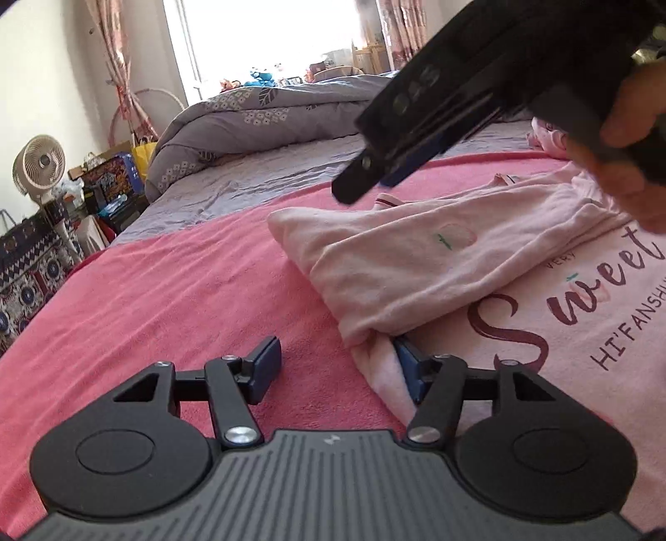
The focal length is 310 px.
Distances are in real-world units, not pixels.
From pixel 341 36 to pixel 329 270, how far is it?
267.4 centimetres

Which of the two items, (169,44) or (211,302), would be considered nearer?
(211,302)

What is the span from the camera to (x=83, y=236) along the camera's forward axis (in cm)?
120.8

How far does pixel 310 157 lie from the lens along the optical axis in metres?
0.727

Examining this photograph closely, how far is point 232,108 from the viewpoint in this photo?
86.5 centimetres

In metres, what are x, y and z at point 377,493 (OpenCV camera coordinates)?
(0.007, 0.039, 0.044)

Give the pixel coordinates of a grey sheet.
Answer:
(258, 183)

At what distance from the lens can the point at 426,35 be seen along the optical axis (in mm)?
1796

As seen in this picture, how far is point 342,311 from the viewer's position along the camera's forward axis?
0.510ft

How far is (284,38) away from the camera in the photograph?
2301 millimetres

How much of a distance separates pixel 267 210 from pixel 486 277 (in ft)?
1.040

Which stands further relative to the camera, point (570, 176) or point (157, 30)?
point (157, 30)

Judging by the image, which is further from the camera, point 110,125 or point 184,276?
point 110,125

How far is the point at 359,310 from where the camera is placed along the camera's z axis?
0.495 ft

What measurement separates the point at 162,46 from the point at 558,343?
2817mm

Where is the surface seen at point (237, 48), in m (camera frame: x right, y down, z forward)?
(-0.947, -2.159, 2.359)

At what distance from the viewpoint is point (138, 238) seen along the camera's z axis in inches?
17.57

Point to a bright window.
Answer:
[266,33]

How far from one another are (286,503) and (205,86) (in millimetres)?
3361

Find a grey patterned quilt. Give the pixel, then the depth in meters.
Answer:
(266, 112), 0.869 meters
